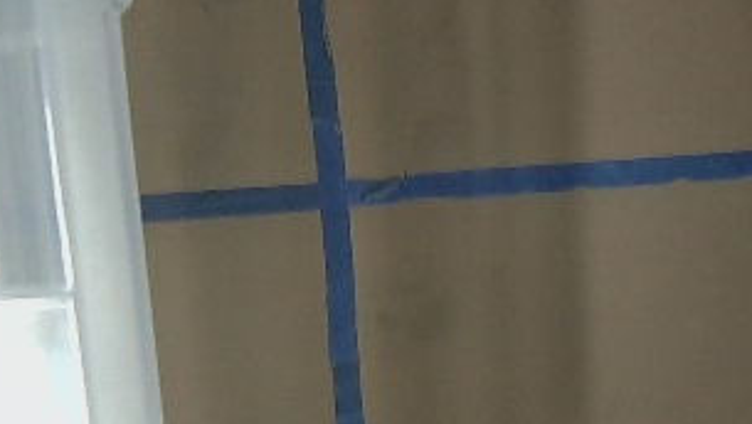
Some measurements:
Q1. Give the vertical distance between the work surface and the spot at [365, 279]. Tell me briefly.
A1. Its height is 0.0 cm.

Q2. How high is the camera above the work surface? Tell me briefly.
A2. The camera is at 38.9 cm.

